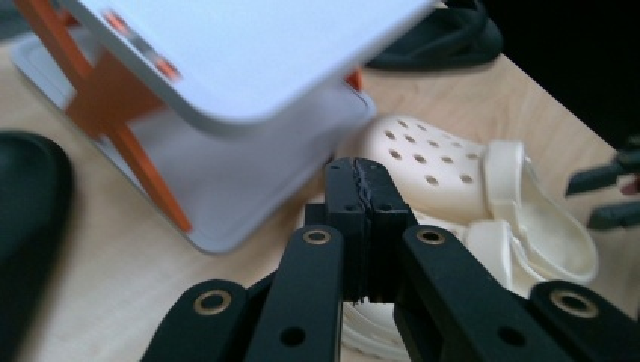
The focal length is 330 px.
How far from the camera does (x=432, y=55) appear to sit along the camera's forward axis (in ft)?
1.361

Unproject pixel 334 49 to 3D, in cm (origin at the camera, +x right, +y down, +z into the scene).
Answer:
(0.6, -6.0, 14.9)

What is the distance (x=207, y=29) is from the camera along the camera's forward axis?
13.1cm

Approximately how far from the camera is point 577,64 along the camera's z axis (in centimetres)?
60.9

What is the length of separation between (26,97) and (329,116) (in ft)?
0.864

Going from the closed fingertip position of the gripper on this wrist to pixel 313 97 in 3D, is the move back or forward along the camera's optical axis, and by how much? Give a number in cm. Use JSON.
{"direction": "forward", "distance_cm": 3.0}

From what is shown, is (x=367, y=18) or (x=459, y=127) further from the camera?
(x=459, y=127)

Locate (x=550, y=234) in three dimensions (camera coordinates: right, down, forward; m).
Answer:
(0.188, 0.044, 0.266)

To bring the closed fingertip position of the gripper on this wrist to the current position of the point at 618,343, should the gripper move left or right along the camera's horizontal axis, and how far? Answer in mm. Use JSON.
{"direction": "right", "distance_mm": 34}

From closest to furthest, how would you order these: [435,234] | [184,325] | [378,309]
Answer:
[184,325]
[435,234]
[378,309]

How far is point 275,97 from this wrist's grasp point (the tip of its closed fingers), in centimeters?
4.5

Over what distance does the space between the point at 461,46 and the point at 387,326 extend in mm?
377

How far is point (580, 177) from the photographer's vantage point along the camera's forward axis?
0.277m

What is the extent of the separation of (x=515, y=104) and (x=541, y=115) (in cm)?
4.5

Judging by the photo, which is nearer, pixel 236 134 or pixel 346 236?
pixel 346 236

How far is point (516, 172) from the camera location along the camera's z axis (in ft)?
0.818

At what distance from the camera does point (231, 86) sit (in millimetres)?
120

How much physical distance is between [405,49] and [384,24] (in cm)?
26.3

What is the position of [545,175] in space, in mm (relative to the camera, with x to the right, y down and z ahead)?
(290, -7, 418)

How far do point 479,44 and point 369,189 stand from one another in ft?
1.552

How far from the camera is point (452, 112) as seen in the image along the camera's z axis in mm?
422

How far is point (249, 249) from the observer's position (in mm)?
264

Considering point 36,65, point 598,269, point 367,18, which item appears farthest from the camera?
point 598,269

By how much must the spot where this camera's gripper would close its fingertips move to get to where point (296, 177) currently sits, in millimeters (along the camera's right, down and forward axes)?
(-31, -5, 186)

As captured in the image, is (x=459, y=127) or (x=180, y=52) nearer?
(x=180, y=52)

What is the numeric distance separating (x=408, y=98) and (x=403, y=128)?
138 mm

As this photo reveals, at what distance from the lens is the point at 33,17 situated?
15.9 centimetres
